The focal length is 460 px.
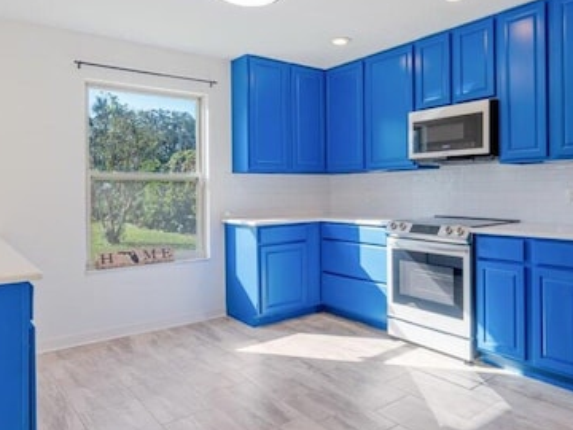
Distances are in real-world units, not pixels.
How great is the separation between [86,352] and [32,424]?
175 centimetres

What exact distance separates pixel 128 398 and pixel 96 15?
254 centimetres

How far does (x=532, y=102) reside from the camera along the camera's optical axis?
2.86 metres

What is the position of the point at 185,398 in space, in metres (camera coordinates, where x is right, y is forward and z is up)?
(-0.55, 2.79, -1.04)

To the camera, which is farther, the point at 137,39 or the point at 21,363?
the point at 137,39

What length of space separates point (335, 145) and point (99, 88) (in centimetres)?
216

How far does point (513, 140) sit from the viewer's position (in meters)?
2.99

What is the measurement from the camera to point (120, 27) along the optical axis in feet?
11.9

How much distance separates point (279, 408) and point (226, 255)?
6.94 feet

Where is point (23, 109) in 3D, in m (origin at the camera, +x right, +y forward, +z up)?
(-1.89, 3.62, 0.78)

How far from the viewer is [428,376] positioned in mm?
2872

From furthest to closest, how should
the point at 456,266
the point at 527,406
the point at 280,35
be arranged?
the point at 280,35 > the point at 456,266 > the point at 527,406

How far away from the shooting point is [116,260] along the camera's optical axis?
4.07m

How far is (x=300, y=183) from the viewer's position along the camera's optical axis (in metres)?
4.99

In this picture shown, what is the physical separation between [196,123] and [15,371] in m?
2.92

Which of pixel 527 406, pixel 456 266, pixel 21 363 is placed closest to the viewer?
pixel 21 363

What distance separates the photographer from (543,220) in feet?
10.4

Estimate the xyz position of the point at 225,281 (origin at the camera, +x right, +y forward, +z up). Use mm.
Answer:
(-550, 4543, -615)

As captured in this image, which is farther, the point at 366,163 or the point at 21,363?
the point at 366,163

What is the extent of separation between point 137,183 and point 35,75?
1.09 meters

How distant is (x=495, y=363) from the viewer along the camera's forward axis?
2.94 m

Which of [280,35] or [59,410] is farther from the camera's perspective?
[280,35]

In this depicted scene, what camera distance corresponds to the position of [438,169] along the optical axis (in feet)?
12.9
